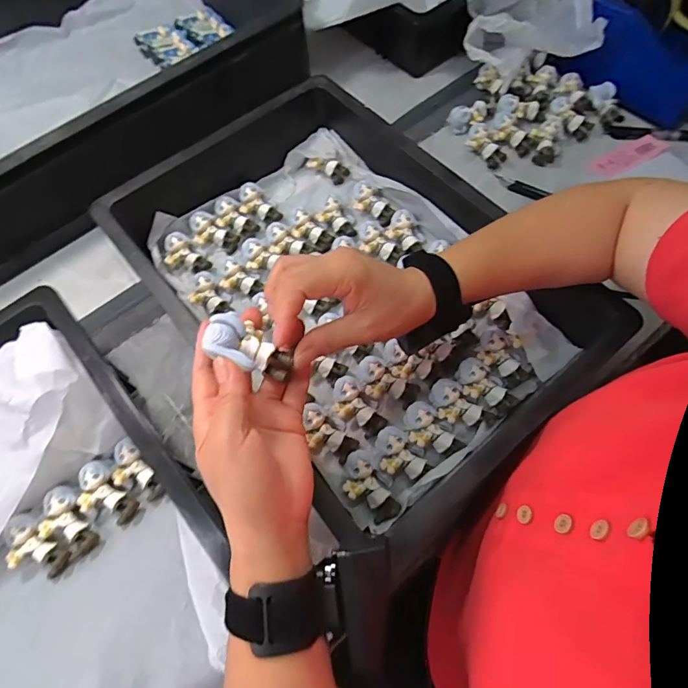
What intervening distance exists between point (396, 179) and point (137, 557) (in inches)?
17.72

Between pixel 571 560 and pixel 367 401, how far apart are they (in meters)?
0.231

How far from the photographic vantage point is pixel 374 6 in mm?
545

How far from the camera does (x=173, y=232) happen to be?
519 mm

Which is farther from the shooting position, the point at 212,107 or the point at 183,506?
the point at 212,107

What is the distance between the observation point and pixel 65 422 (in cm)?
42.5

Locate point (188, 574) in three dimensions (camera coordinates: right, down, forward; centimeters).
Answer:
(-12.5, 18.5, 36.0)

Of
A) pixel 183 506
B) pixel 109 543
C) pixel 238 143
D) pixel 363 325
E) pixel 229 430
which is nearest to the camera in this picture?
pixel 229 430

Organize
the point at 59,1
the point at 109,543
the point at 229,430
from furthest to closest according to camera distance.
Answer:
the point at 59,1 → the point at 109,543 → the point at 229,430

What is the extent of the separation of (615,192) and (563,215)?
1.67 inches

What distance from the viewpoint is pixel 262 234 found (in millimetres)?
539

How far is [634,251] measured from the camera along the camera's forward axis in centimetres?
34.5

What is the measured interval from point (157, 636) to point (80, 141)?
47.6 centimetres

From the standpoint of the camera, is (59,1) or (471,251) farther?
(59,1)

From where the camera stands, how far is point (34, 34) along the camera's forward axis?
0.666 m

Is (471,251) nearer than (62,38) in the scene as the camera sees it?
Yes

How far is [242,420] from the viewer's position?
0.269 metres

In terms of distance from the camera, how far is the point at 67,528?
388 millimetres

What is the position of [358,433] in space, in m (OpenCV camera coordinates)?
(0.014, 0.085, 0.429)

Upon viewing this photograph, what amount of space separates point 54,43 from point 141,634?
0.808 metres

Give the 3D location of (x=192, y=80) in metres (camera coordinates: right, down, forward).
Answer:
(-0.172, -0.300, 0.509)

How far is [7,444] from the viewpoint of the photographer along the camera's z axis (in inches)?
14.94

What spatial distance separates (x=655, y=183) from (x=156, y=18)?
0.745 m
